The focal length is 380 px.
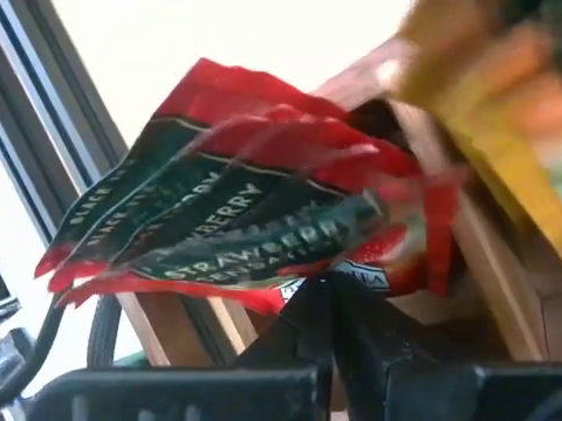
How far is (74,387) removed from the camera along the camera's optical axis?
0.035 metres

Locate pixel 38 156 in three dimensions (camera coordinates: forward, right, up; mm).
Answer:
(168, -106, 24)

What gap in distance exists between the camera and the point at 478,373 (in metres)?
0.034

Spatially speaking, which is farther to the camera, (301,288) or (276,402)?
(301,288)

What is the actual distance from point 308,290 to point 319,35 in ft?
0.247

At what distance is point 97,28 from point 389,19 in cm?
11.7

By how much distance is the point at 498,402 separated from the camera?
3.4 centimetres

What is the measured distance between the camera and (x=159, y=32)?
14.1 cm

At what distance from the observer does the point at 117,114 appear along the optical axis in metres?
0.160

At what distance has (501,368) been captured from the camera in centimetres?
3.4

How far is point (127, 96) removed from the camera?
0.156 m

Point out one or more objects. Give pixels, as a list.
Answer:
- orange-yellow sachet [487, 140]
- red tea sachet [253, 199]

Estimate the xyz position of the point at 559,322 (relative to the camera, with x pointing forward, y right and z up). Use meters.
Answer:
(0.102, 0.077, -0.031)

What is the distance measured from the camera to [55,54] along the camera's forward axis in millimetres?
165

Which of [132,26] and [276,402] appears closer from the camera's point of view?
[276,402]

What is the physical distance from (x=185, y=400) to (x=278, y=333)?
0.034 meters

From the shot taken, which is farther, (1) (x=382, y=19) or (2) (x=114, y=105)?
(2) (x=114, y=105)

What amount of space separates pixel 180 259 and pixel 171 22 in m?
0.088
